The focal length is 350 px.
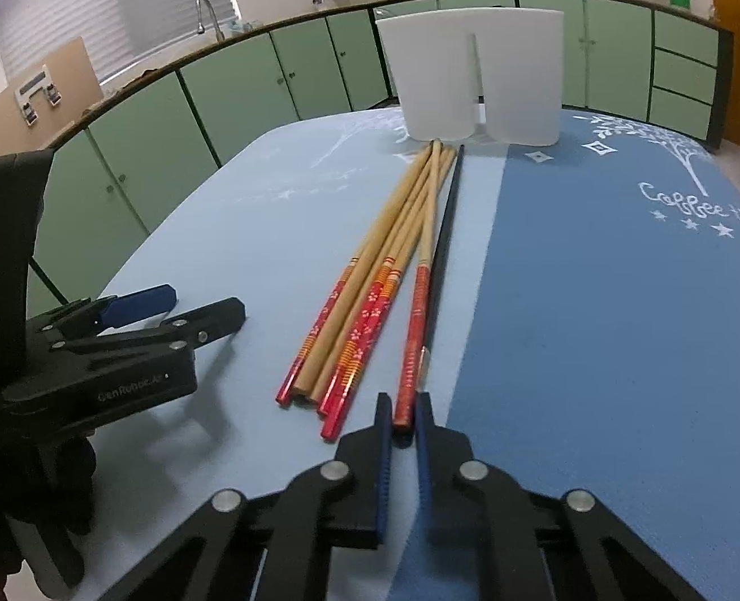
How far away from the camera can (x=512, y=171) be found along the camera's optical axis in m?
0.226

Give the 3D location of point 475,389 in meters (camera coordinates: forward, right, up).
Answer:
(0.126, 0.040, -0.034)

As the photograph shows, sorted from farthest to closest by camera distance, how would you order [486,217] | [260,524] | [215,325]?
1. [486,217]
2. [215,325]
3. [260,524]

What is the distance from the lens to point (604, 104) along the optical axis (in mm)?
1356

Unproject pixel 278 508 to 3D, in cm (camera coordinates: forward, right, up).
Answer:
(6.4, -2.1, -4.5)

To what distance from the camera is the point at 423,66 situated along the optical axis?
0.237 m

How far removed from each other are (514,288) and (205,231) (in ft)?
0.857

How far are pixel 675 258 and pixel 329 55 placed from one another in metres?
2.029

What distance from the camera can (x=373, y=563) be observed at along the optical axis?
9.0cm

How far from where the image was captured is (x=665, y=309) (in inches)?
4.75

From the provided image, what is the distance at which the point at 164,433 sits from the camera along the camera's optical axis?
149 millimetres

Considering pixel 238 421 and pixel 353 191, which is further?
pixel 353 191

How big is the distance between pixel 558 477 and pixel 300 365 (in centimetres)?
11.4

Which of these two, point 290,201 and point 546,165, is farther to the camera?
point 290,201

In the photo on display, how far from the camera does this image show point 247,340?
0.177 meters

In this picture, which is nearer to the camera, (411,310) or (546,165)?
(411,310)

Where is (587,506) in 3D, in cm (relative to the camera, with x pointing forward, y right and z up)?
(5.7, 4.8, -4.7)

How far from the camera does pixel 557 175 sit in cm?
21.2

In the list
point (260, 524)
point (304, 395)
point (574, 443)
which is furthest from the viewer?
point (304, 395)

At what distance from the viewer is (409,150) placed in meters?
0.285

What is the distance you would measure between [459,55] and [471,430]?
0.269 metres

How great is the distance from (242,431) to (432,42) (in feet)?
0.960

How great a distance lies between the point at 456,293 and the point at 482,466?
9.8 cm
